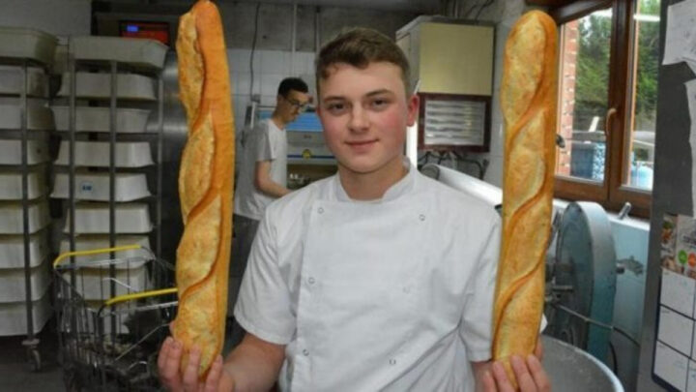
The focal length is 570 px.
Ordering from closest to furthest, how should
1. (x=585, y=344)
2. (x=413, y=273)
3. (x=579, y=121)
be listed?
(x=413, y=273) → (x=585, y=344) → (x=579, y=121)

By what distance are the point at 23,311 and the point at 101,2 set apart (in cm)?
272

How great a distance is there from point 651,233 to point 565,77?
2.12 m

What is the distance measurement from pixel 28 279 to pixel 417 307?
2.85m

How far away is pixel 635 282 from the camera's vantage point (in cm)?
219

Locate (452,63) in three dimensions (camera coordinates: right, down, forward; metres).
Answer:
(0.73, -0.92, 3.94)

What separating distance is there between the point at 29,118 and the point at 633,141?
3.16 meters

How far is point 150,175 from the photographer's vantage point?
12.6 feet

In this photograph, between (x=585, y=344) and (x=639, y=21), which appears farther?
(x=639, y=21)

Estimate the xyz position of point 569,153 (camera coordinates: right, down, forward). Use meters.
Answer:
(1.26, -0.24, 3.22)

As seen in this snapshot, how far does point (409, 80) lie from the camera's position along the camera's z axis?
3.64ft

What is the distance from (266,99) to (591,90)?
3.06 meters

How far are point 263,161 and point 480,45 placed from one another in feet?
5.89

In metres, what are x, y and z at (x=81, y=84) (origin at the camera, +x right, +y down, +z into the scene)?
(-1.51, -0.63, 3.21)

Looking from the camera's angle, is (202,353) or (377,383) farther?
(377,383)

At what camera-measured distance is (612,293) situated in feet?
5.70

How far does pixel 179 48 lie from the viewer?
91cm

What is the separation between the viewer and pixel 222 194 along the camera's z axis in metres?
0.91

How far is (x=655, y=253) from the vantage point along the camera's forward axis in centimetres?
136

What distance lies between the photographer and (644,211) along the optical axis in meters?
2.41

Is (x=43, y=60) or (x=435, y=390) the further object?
(x=43, y=60)

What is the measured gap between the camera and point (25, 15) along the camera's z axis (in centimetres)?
430

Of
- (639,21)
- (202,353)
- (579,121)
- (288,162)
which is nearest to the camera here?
(202,353)
